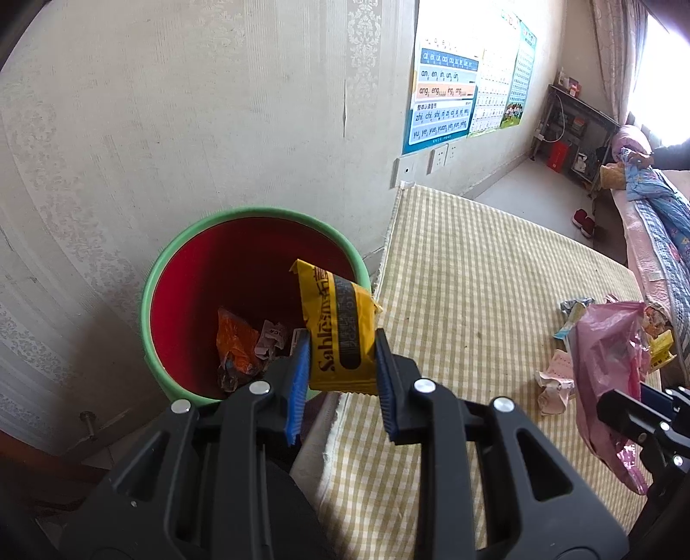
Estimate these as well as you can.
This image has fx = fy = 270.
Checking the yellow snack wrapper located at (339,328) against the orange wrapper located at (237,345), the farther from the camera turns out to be the orange wrapper.
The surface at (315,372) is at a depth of 0.112 m.
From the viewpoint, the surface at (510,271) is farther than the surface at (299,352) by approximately 0.195 m.
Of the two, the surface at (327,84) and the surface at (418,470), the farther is the surface at (327,84).
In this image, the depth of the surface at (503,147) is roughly 1.153 m.
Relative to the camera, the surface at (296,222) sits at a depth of 0.311 m.
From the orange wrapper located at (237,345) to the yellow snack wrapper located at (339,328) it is 0.310 m.
